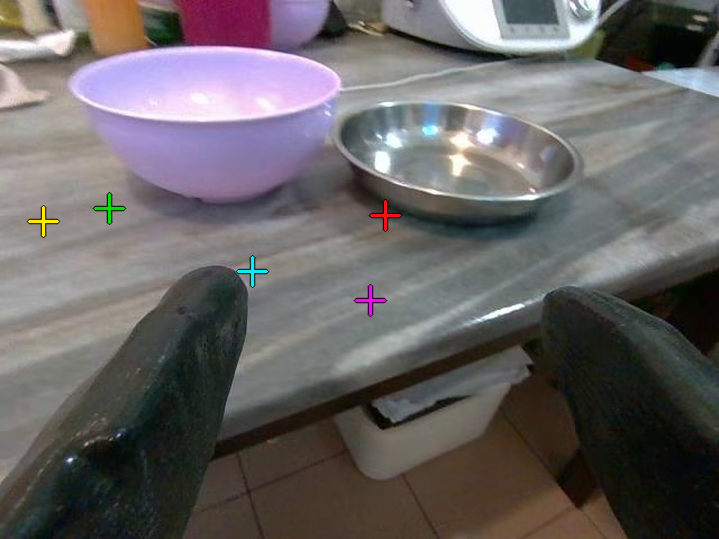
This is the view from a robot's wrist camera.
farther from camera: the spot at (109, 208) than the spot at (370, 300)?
yes

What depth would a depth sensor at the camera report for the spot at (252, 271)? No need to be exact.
0.22 meters

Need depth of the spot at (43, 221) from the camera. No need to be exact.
0.24 meters

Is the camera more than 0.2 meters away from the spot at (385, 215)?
yes

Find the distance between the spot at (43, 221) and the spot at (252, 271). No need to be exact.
0.12 meters

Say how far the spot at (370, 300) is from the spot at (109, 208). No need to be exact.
0.16 meters

